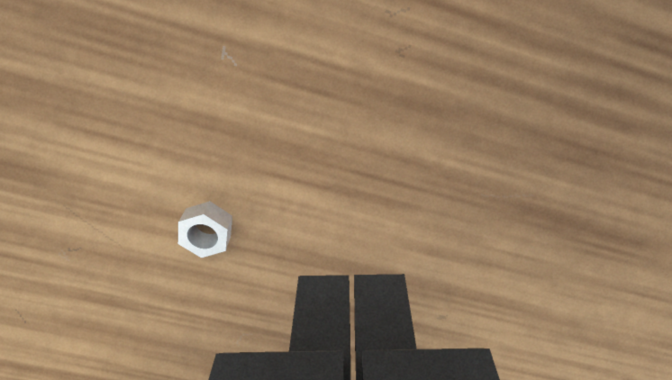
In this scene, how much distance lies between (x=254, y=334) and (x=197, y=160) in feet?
0.215

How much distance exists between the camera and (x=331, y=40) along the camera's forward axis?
0.106m

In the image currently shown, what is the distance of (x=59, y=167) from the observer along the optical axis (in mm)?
125

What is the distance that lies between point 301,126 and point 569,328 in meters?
0.111

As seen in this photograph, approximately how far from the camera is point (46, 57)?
0.360 ft

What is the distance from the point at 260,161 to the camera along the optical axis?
0.123m

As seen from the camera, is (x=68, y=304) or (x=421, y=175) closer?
(x=421, y=175)

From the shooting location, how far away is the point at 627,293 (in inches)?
5.66

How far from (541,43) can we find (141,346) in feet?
0.499

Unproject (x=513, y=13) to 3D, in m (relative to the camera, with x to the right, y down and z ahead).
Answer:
(0.039, -0.039, 0.102)

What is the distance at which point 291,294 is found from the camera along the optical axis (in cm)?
14.7

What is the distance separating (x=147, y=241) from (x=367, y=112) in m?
0.075

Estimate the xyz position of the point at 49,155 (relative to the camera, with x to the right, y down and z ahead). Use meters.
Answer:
(-0.074, -0.009, 0.123)

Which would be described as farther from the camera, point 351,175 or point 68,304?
point 68,304

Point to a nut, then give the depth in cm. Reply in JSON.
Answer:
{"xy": [200, 238], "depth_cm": 13.3}

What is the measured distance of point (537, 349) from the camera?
0.158 meters

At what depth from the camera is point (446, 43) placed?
10.6 centimetres
